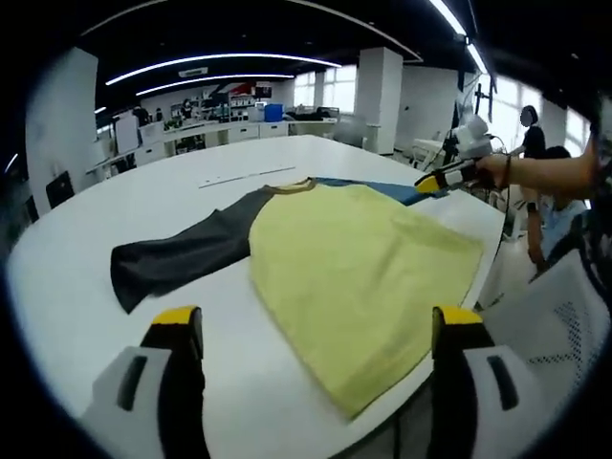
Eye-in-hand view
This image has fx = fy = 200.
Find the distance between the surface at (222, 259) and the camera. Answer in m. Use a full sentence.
Along the camera's viewing axis, the surface at (222, 259) is 0.256 metres out.
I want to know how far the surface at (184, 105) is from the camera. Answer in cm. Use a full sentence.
The camera is separated from the surface at (184, 105) by 411.3 centimetres.
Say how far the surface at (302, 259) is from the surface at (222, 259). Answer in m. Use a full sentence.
A string stretched from the surface at (302, 259) to the surface at (222, 259) would measure 0.112 metres.
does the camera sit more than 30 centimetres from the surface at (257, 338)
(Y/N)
N
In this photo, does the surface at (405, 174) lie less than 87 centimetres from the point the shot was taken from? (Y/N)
Y
